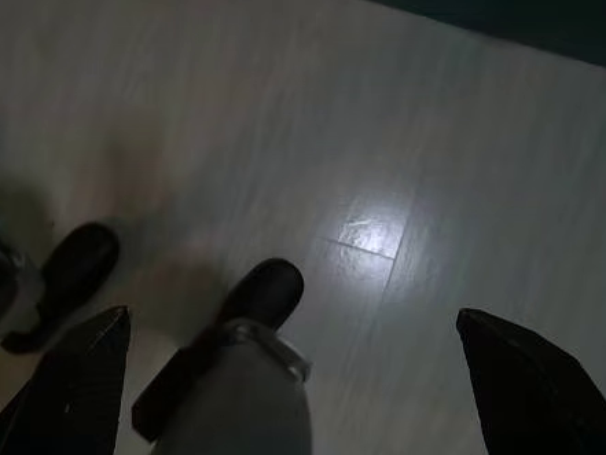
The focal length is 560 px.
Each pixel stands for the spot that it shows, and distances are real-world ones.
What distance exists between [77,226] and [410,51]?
0.42 m

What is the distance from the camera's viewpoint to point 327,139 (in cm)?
63.0

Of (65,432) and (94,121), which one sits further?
(94,121)

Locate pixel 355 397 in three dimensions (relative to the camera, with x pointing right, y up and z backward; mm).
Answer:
(59, -194, -633)

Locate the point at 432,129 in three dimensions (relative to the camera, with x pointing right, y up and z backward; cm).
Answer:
(14.0, 10.7, -63.3)

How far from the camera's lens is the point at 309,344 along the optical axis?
0.63 meters

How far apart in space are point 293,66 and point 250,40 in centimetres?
5.6

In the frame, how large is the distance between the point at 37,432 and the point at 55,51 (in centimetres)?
64.9

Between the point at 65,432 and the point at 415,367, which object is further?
the point at 415,367

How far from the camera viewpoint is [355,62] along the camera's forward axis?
2.071 ft

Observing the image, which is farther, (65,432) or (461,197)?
(461,197)

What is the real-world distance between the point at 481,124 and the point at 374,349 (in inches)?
10.83

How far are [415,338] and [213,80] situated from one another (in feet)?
1.21

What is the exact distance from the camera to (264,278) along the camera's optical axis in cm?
61.3

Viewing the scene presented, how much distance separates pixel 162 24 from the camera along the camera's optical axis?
62.5cm

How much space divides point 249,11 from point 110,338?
1.950 feet

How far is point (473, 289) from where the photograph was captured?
634 millimetres

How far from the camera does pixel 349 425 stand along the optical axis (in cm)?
63.4

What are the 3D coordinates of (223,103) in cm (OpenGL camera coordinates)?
(-9.0, 13.8, -62.6)

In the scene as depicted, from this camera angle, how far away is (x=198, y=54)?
62.6 cm

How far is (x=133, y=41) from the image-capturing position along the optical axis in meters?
0.62
